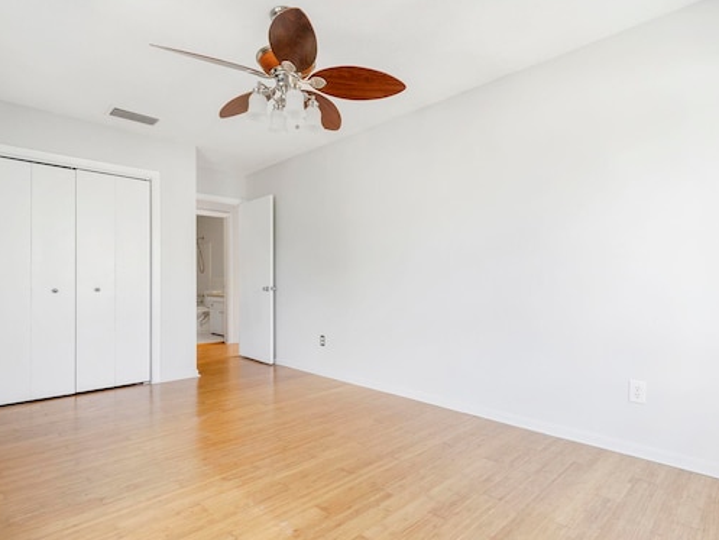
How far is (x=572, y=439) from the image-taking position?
2.54 m

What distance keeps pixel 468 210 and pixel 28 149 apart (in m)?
3.55

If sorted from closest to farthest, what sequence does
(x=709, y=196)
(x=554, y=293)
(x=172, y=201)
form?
1. (x=709, y=196)
2. (x=554, y=293)
3. (x=172, y=201)

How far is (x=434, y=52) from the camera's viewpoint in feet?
8.63

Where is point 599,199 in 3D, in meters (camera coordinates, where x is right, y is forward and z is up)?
(1.46, 2.47, 0.43)

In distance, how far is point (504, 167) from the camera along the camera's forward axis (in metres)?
2.93

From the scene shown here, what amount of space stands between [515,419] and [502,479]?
82cm

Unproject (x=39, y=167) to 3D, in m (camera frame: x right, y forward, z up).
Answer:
(-2.63, 3.63, 0.85)

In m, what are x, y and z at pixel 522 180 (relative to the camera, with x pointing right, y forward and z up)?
(1.13, 2.83, 0.61)

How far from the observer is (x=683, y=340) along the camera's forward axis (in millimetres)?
2148

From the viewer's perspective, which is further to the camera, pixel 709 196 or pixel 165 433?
pixel 165 433

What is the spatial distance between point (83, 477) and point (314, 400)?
1687 mm

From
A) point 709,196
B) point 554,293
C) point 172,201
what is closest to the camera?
point 709,196

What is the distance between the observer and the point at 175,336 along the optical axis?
14.1ft

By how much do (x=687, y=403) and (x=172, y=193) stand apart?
14.6 ft

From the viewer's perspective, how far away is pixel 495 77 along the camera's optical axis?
116 inches

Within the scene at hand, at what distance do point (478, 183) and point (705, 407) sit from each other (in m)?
1.94

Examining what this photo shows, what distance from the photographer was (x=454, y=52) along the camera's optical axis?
2631 millimetres

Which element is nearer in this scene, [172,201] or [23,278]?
[23,278]

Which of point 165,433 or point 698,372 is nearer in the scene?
point 698,372

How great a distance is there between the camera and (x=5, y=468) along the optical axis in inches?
92.3

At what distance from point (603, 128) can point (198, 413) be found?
340 centimetres

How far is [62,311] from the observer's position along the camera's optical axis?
3.69 meters
